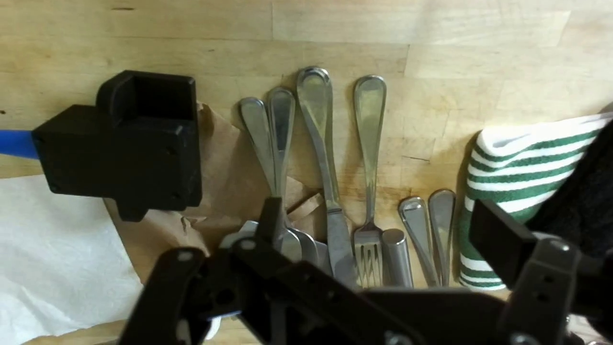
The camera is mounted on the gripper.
[request] Quick one: depth of the block at 118,148? Give it in inches. No need to be exact.
[reply] Approximately 8 in.
[request] Quick one: depth of the towel at 517,178? Give it in inches. No need to be exact.
[reply] Approximately 11 in.
[request] Quick one: depth of the knife at 329,178? Give it in inches. No need to be exact.
[reply] Approximately 11 in.
